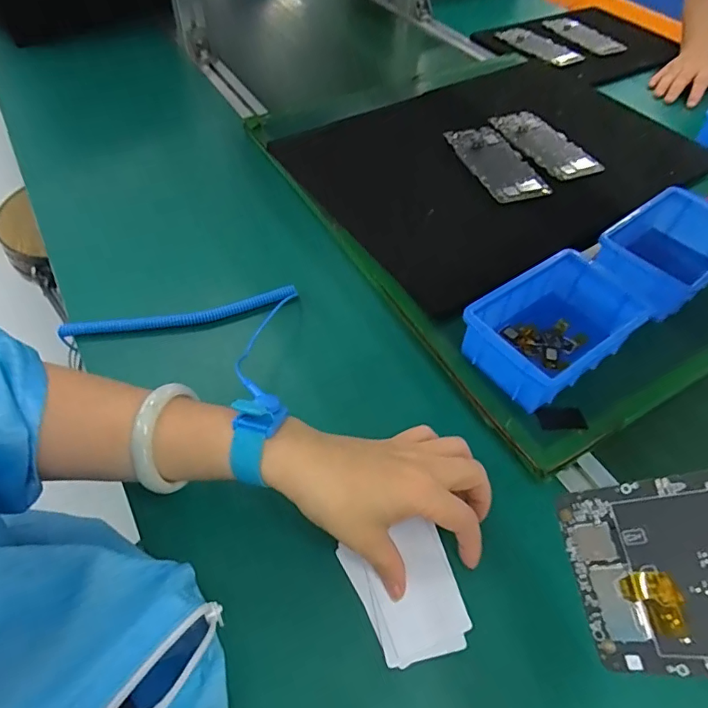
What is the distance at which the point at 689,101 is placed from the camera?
77.1 centimetres

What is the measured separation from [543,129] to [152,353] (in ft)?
1.911

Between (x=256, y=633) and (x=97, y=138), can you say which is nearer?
(x=256, y=633)

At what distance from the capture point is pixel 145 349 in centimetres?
49.0

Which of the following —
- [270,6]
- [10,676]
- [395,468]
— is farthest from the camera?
[270,6]

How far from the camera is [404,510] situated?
1.020 ft

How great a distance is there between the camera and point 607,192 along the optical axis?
2.147 ft

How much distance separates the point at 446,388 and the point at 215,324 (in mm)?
266

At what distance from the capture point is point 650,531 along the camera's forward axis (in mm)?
201

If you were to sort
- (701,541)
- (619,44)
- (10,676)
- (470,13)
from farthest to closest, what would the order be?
(470,13)
(619,44)
(10,676)
(701,541)

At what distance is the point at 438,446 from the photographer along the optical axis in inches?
13.83

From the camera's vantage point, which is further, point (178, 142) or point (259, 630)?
point (178, 142)

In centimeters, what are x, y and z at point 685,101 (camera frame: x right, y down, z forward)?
(52.4, -39.9, 77.5)

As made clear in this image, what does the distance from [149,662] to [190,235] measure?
0.993 meters

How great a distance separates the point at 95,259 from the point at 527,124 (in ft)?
3.568

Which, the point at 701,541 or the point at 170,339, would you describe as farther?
the point at 170,339

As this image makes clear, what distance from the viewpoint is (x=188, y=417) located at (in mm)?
313

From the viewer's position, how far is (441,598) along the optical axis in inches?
13.44

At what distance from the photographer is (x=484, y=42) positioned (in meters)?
0.935

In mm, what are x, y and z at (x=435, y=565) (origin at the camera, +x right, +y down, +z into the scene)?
(59, 153, 355)

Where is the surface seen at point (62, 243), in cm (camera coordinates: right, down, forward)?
(-72.2, -27.4, 121.5)

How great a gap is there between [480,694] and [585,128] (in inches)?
28.61

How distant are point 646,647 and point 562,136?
64.3 cm
